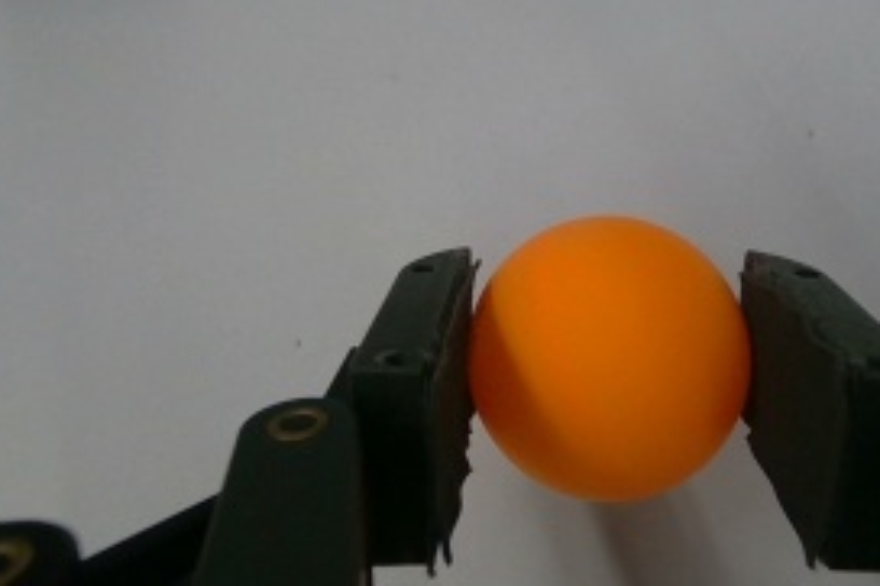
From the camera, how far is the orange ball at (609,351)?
approx. 7.7 cm

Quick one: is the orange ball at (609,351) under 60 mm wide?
yes

